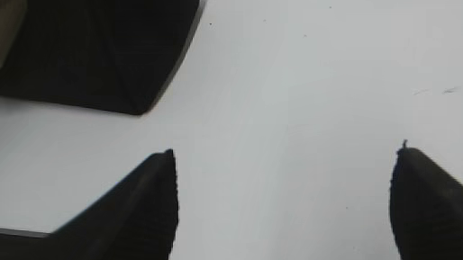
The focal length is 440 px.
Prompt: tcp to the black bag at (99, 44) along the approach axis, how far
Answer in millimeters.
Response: around 216 millimeters

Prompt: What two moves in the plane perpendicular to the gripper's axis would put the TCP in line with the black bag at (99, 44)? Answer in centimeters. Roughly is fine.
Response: left: 13 centimeters, then down: 3 centimeters

